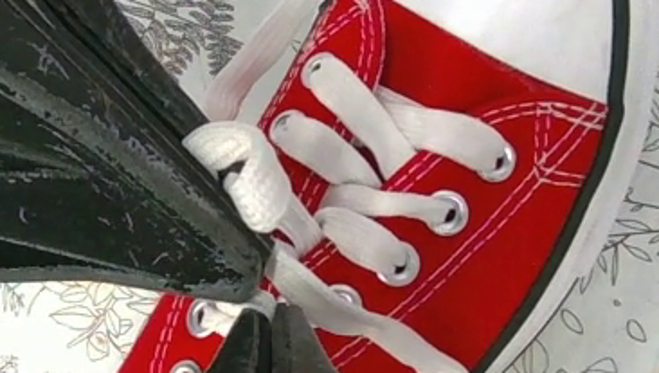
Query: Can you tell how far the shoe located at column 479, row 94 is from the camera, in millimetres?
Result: 178 mm from the camera.
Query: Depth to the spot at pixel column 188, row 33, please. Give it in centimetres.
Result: Roughly 25.4 cm from the viewpoint.
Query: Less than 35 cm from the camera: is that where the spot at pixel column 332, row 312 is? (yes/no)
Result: Yes
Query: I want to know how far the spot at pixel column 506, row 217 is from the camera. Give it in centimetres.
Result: The camera is 17.3 cm from the spot at pixel column 506, row 217.
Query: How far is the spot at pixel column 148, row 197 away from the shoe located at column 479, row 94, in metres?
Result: ~0.086 m
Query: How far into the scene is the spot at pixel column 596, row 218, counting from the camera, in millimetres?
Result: About 174 mm.
